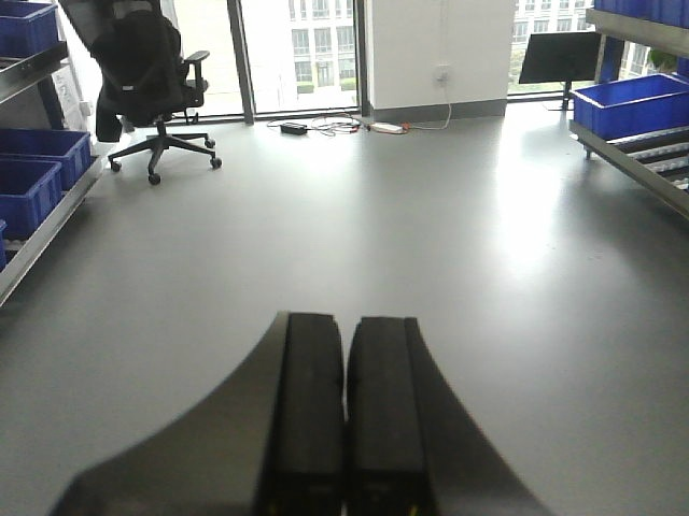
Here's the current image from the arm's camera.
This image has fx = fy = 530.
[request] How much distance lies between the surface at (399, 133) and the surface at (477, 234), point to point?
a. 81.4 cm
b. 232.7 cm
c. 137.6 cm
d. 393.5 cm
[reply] c
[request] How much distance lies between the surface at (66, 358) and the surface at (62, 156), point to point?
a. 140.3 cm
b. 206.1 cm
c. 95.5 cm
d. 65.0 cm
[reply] c
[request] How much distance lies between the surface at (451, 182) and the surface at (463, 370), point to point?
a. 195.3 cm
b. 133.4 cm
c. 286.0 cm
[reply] b
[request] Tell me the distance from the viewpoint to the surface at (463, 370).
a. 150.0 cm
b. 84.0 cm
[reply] a
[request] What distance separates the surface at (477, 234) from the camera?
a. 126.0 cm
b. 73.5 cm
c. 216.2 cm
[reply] c
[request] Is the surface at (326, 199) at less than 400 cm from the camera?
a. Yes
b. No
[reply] a
